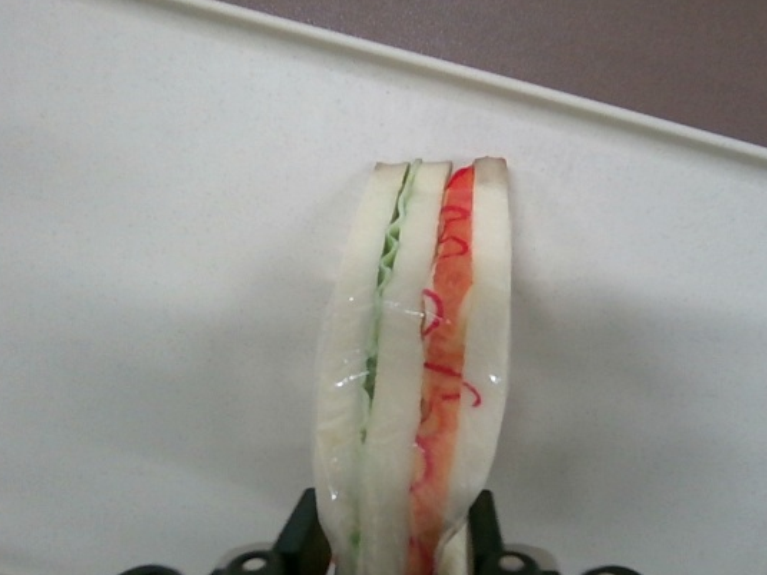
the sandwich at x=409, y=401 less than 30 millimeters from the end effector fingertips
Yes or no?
No.
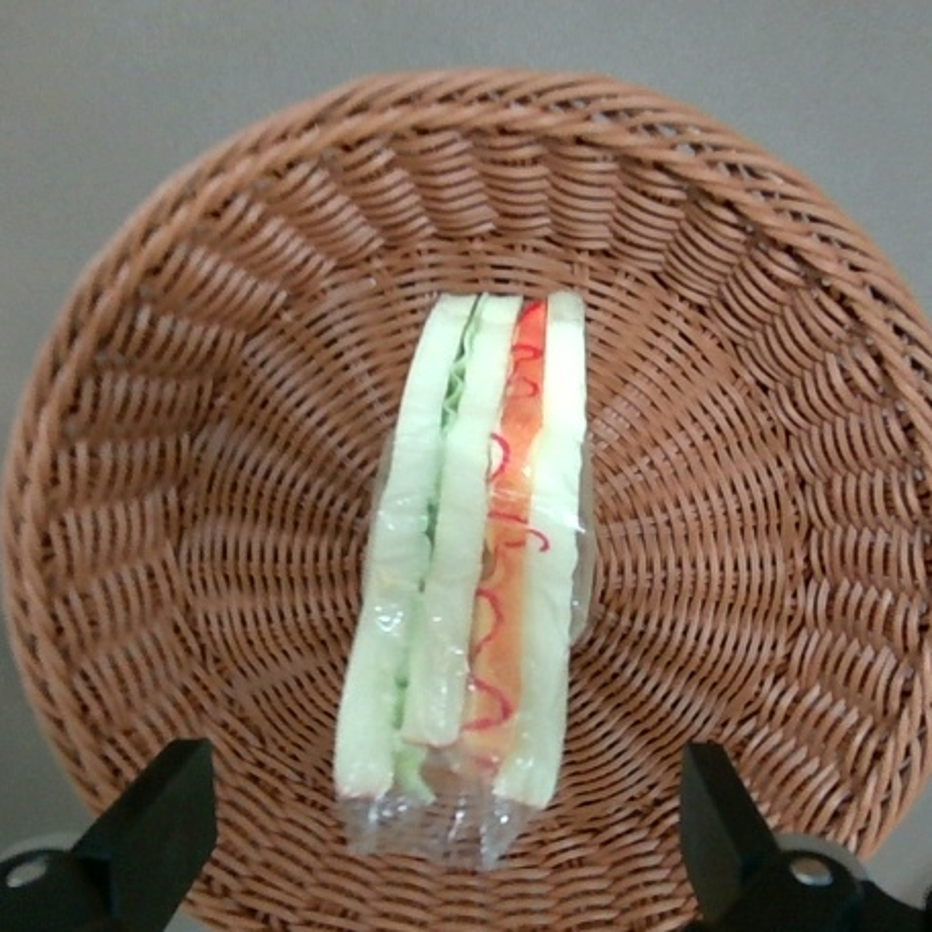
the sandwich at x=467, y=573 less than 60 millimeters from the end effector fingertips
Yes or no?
Yes.
